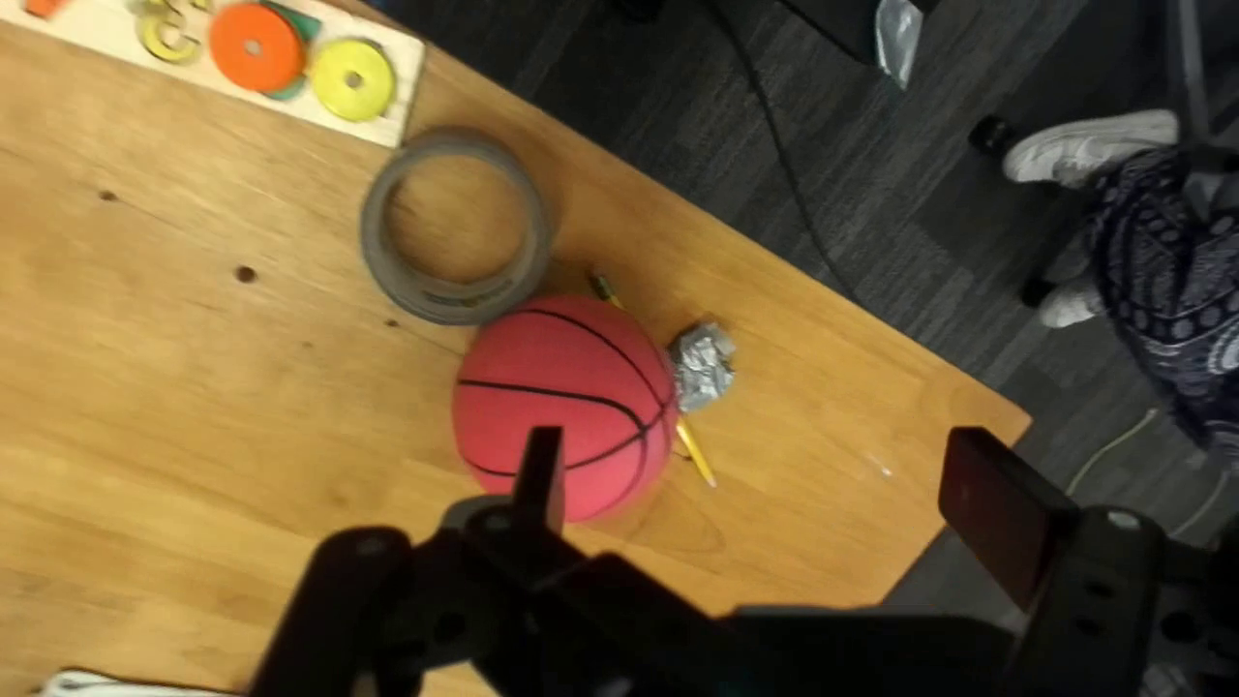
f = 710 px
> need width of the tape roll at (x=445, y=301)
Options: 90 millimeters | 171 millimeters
90 millimeters
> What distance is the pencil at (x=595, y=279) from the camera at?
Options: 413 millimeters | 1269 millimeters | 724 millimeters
413 millimeters
